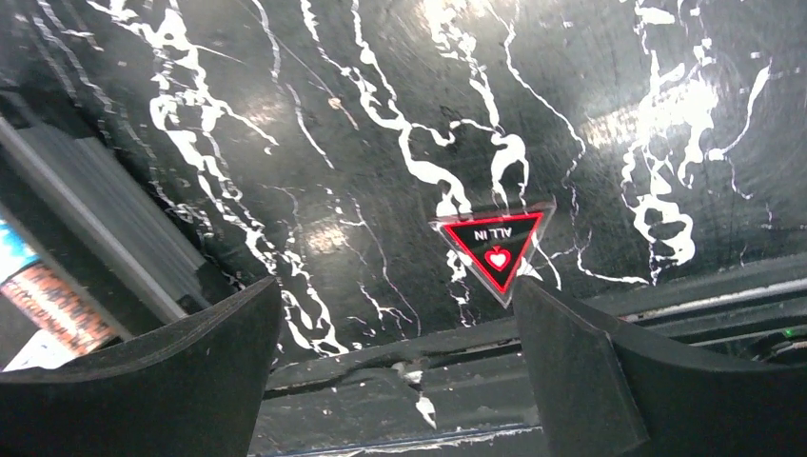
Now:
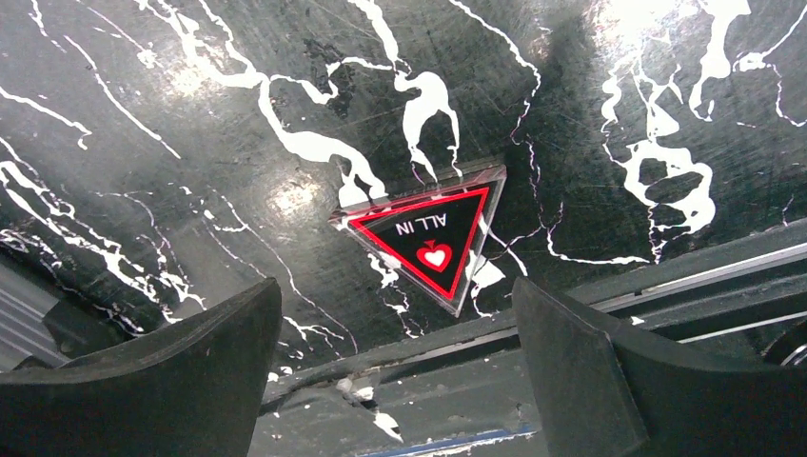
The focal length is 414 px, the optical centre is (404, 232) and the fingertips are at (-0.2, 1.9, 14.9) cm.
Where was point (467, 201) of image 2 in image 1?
[527, 221]
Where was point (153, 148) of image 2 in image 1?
[316, 159]
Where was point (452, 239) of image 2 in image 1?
[512, 247]
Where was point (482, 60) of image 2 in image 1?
[550, 132]
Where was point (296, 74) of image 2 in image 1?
[429, 125]
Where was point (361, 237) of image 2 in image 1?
[447, 239]
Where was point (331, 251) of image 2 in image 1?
[421, 248]
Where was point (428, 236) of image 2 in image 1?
[496, 243]
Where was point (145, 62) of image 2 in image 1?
[332, 105]
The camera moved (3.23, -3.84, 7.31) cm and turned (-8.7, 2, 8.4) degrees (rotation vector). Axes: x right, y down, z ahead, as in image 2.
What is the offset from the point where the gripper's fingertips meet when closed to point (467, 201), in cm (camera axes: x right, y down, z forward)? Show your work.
In image 1: (527, 221)
Lens distortion: small
Without the rotation = (527, 221) rotated by (8.7, -2, -8.4) degrees = (506, 141)
Parallax in y = 141 - 201 = -60 px
Pixels from centre = 141 - 232 = -91 px
Depth = (focal length * move down - pixels from centre * move ahead) / parallax = (414 * (-3.84) - (-91) * 7.31) / (-60) = (-1589.76 - (-665.21)) / (-60) = -924.55 / (-60) = 15.4 cm
Right of the camera = (x - centre x) * depth / focal length = (467 - 404) * 15.4 / 414 = 2.3 cm
Down from the camera = (y - centre y) * depth / focal length = (201 - 232) * 15.4 / 414 = -1.2 cm
Offset = (right, down, depth) - fingertips = (2.3, -1.2, 15.4) - (-0.2, 1.9, 14.9) = (2.5, -3.1, 0.5) cm
Would the fingertips close on that exact spot? no
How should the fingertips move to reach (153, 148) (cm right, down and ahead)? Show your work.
In image 1: (316, 159)
Lens distortion: small
Without the rotation = (316, 159) rotated by (8.7, -2, -8.4) degrees = (282, 107)
Parallax in x = 282 - 153 = 129 px
Pixels from centre = 282 - 404 = -122 px
Depth = (focal length * move right - pixels from centre * move ahead) / parallax = (414 * 3.23 - (-122) * 7.31) / 129 = (1337.22 - (-891.82)) / 129 = 2229.04 / 129 = 17.3 cm
Right of the camera = (x - centre x) * depth / focal length = (153 - 404) * 17.3 / 414 = -10.5 cm
Down from the camera = (y - centre y) * depth / focal length = (148 - 232) * 17.3 / 414 = -3.5 cm
Offset = (right, down, depth) - fingertips = (-10.5, -3.5, 17.3) - (-0.2, 1.9, 14.9) = (-10.3, -5.4, 2.4) cm
Would the fingertips close on that exact spot? no
